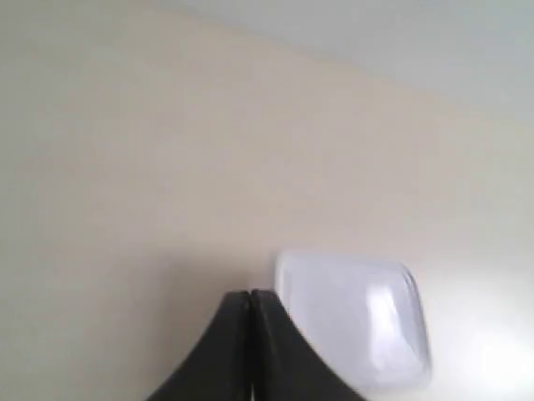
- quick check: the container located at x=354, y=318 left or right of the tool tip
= right
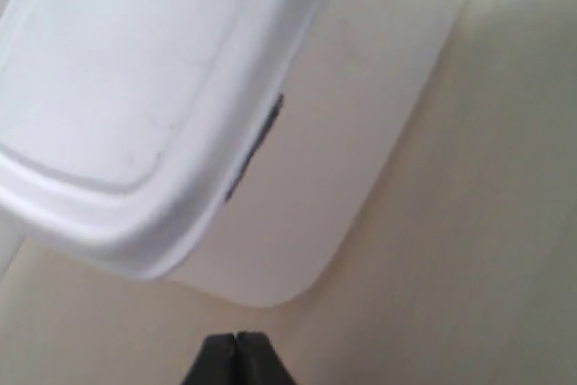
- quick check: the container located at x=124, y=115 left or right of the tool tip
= left
